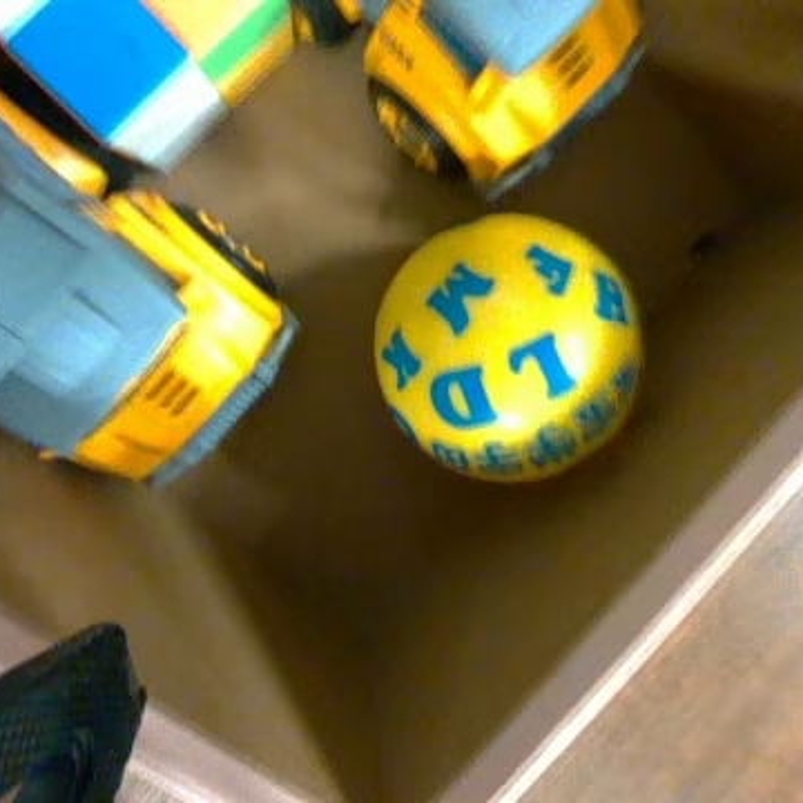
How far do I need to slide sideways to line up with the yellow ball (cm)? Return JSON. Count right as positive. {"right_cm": 0.5}
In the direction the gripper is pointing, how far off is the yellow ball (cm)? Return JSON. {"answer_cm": 7.9}
